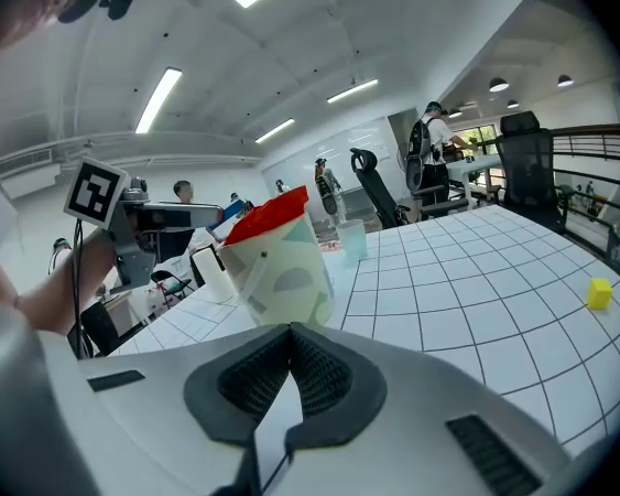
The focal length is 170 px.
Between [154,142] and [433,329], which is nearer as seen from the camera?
[433,329]

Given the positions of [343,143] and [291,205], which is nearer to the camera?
[291,205]

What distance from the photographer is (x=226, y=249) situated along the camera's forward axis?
224 mm

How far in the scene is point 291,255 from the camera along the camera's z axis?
0.235 m

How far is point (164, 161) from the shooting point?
2479mm

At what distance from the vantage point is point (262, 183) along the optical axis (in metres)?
5.605

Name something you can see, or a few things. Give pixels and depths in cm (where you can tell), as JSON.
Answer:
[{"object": "red-lined container", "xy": [270, 259], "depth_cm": 22.3}, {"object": "small yellow block", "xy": [598, 293]}]

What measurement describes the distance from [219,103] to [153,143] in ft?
5.868

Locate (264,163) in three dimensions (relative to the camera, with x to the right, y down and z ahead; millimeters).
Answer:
(-1544, -2964, 5285)

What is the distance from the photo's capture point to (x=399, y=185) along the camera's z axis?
425.2 centimetres

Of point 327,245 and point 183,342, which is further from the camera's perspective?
point 327,245

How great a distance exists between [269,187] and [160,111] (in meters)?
4.005

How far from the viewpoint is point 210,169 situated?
150.47 inches

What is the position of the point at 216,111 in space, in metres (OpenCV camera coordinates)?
(-2.245, -3.389, 2.996)

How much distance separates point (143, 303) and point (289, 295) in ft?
11.371

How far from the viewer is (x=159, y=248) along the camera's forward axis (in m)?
0.181

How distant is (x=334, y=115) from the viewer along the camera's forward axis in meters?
3.980

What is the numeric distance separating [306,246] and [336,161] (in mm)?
5039
